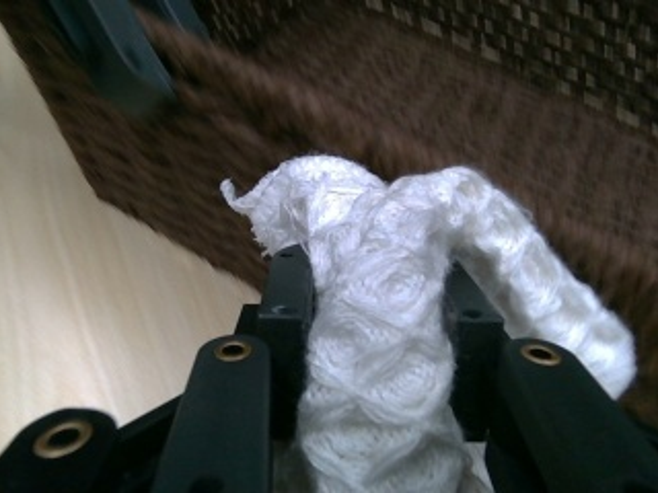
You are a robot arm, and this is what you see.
### The spot at [218, 33] or the spot at [570, 315]: which one is farther away from the camera?
[A] the spot at [218, 33] [B] the spot at [570, 315]
A

### How far away does the spot at [179, 46] sit from the point where this was shot?
[A] 11 centimetres [B] 18 centimetres [C] 7 centimetres
A

### I need to know which of the spot at [336, 331] and the spot at [428, 130] is farther from the camera.
[A] the spot at [336, 331] [B] the spot at [428, 130]
B

### I need to know if the spot at [42, 175] is closer than 10 centimetres to the camera.
[A] Yes [B] No
B

### At what distance from the camera does the spot at [484, 163] appear?
[A] 15 centimetres [B] 28 centimetres
B

### How far would I have to move to get from the spot at [484, 163] to the spot at [179, 46] in a straight line?
[A] 21 centimetres [B] 33 centimetres [C] 14 centimetres
A

